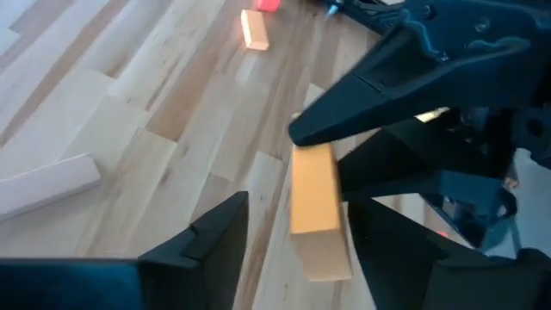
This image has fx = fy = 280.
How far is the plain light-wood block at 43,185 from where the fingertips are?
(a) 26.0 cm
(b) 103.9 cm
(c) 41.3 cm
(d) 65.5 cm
a
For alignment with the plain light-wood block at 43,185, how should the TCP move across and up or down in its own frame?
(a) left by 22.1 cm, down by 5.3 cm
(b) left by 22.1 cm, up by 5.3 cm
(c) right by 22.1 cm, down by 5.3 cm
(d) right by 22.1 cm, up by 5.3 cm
a
